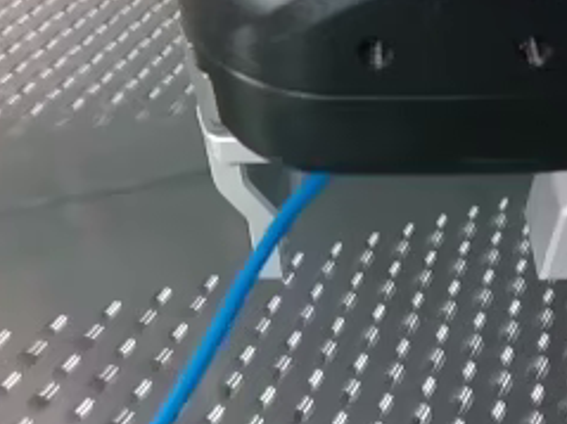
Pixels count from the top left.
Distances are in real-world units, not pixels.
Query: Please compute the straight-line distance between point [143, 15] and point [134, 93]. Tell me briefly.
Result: Somewhere around 0.087 m.
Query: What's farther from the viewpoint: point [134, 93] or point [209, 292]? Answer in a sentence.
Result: The more distant is point [134, 93].
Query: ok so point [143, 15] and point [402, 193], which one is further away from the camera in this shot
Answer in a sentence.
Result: Point [143, 15] is the farther one.
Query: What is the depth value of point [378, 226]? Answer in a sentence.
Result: It's about 0.344 m away.
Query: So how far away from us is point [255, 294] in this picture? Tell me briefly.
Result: Maybe 0.304 m.
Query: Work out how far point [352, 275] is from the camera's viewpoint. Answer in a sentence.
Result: The camera is 0.317 m from point [352, 275].
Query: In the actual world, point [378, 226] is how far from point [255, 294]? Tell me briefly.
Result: Around 0.075 m, point to point.
